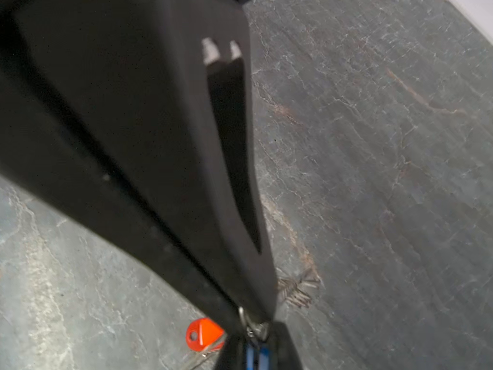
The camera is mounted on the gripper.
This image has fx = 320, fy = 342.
Operator: How far does the red-tagged key at (204, 335) sit to either side of the jaws?
Robot: The sideways correction needed to align the end effector with the red-tagged key at (204, 335) is 3.9 cm to the left.
Operator: Would the gripper still be short of the red-tagged key at (204, 335) after advancing 5.4 cm in the direction it points? True or false?
Robot: True.
